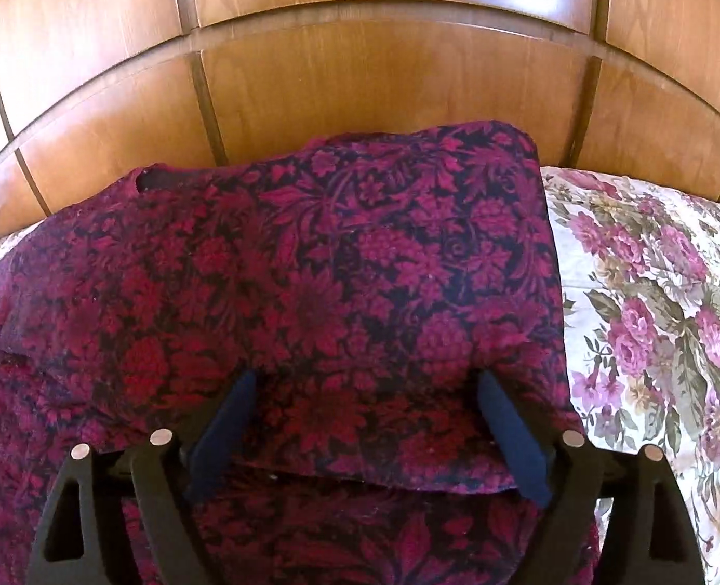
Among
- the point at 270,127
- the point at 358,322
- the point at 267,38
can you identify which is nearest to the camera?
the point at 358,322

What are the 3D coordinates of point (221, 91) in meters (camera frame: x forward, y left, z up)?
(0.252, 0.140, 0.202)

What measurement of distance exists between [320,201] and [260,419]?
104 millimetres

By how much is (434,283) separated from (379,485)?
0.08 meters

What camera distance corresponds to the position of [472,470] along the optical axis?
0.10 meters

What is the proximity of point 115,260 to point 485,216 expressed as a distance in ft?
0.69

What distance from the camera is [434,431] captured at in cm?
10.9

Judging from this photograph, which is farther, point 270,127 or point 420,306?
point 270,127

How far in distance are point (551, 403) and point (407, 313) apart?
0.231ft

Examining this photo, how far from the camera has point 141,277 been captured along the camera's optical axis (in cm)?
15.0

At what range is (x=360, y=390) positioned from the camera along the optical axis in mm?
125

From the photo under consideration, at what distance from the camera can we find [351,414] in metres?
0.12

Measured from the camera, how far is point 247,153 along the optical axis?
30.7cm

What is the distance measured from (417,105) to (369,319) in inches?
9.37

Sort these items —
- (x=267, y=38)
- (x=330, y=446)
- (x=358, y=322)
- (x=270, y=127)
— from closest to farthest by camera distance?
(x=330, y=446), (x=358, y=322), (x=267, y=38), (x=270, y=127)

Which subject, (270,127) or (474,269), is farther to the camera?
(270,127)

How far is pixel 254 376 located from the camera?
0.392 ft

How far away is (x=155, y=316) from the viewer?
0.467 ft

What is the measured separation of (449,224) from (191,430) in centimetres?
12.8

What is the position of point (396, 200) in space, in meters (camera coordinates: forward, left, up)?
(0.144, -0.017, 0.043)

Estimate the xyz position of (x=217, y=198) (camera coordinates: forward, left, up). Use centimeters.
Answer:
(16.4, 8.2, 5.4)

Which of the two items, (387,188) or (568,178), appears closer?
(387,188)

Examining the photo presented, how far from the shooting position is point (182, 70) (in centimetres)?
22.9
